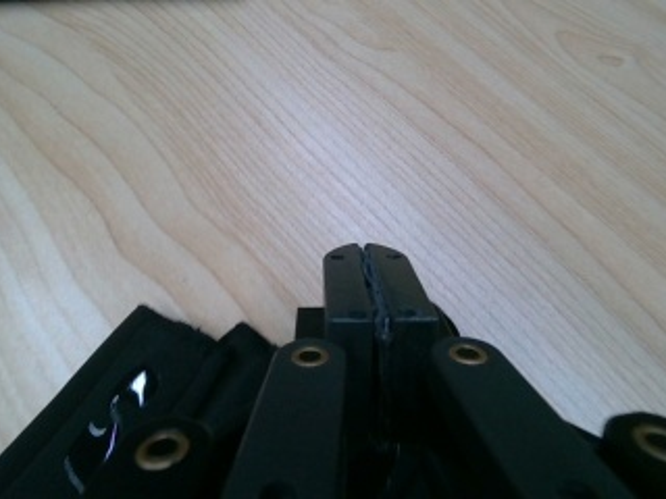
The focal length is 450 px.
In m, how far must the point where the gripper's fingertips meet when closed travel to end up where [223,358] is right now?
0.038

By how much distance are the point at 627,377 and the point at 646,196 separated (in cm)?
6.4

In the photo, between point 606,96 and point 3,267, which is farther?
point 606,96

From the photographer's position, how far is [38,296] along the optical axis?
0.448 ft

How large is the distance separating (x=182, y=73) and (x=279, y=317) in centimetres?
11.0

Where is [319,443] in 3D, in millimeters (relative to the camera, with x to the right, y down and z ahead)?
(-2, 23, 53)

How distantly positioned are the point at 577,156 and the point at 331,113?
0.089 metres

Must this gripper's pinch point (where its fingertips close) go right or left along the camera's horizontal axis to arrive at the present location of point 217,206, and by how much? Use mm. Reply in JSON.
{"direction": "left", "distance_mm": 45}

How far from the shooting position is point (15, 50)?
0.609 ft

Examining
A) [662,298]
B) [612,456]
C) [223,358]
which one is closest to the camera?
[612,456]

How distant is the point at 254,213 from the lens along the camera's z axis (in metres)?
0.150

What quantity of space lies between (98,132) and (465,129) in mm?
135

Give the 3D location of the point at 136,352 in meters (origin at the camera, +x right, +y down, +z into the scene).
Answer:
(-0.045, 0.023, 0.102)

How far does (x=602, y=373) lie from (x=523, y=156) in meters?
0.076

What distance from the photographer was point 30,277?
5.47 inches

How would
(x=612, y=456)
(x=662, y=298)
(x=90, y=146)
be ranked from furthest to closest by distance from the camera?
1. (x=90, y=146)
2. (x=662, y=298)
3. (x=612, y=456)

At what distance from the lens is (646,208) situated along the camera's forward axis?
15.1 centimetres

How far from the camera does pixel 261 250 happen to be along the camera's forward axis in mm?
144

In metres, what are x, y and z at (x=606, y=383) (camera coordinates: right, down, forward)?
(0.076, 0.038, 0.127)

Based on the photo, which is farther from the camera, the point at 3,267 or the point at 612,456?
the point at 3,267

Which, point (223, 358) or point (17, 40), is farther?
point (17, 40)

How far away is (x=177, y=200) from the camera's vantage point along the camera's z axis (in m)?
0.152

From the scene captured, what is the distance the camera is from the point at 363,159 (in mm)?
160

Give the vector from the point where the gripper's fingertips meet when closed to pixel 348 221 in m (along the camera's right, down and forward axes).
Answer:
(-0.001, -0.016, 0.036)

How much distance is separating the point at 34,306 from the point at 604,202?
186mm

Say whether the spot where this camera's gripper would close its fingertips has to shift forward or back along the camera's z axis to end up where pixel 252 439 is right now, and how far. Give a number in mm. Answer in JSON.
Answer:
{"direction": "back", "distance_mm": 59}

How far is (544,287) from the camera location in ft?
0.457
